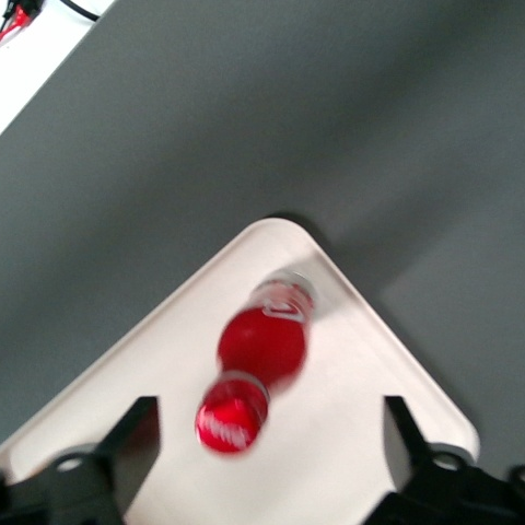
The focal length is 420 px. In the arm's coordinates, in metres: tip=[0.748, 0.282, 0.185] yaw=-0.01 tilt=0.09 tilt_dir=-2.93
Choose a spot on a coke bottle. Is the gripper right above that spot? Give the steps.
Coke bottle: at (258, 361)
Spot straight below the gripper: (284, 347)
Gap right in the image ≈ -0.012 m
Gap up in the image ≈ -0.002 m
Image right, in the arm's axes = (cos(yaw), sin(yaw)) = (cos(-0.01), sin(-0.01)) = (1.000, -0.010)
Image up, in the arm's axes = (-sin(yaw), cos(yaw)) = (0.010, 1.000)
Move = gap right * image right + gap up * image up = -0.012 * (1.000, -0.010) + (-0.002) * (0.010, 1.000) = (-0.012, -0.002) m
New position = tip + move = (0.748, 0.282) + (-0.012, -0.002) = (0.736, 0.280) m
Distance to move = sqrt((-0.012)^2 + (-0.002)^2) = 0.012 m
Lined up (within 0.02 m)? 0.012 < 0.02, so yes
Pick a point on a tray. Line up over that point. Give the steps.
Tray: at (419, 377)
Spot straight below the gripper: (284, 347)
Gap right in the image ≈ 0.095 m
Gap up in the image ≈ -0.069 m
Image right, in the arm's axes = (cos(yaw), sin(yaw)) = (cos(-0.01), sin(-0.01)) = (1.000, -0.010)
Image up, in the arm's axes = (-sin(yaw), cos(yaw)) = (0.010, 1.000)
Move = gap right * image right + gap up * image up = 0.095 * (1.000, -0.010) + (-0.069) * (0.010, 1.000) = (0.094, -0.070) m
New position = tip + move = (0.748, 0.282) + (0.094, -0.070) = (0.842, 0.212) m
Distance to move = sqrt(0.094^2 + (-0.070)^2) = 0.117 m
Lined up to begin with (within 0.02 m)? 0.117 >= 0.02, so no
